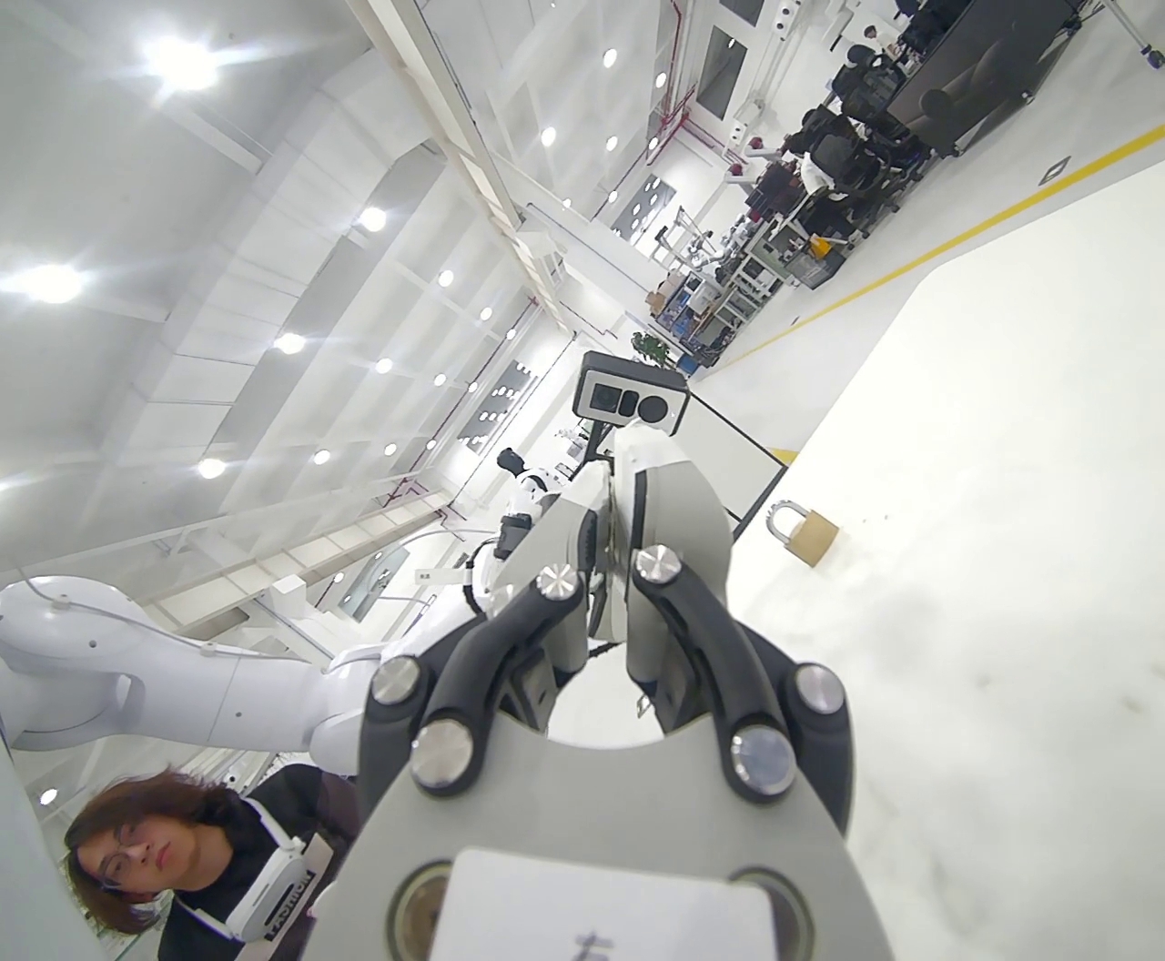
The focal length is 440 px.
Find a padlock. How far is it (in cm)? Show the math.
Pixel: (811, 539)
Edges: (785, 548), (811, 511)
Apparent size = sqrt((811 - 785)^2 + (548 - 511)^2) = 45 px
True size: about 4.1 cm
Depth = focal length * true size / apparent size = 440 * 4.1 / 45 = 40.1 cm
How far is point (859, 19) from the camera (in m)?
3.257
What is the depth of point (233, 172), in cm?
241.3
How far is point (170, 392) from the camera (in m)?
2.877
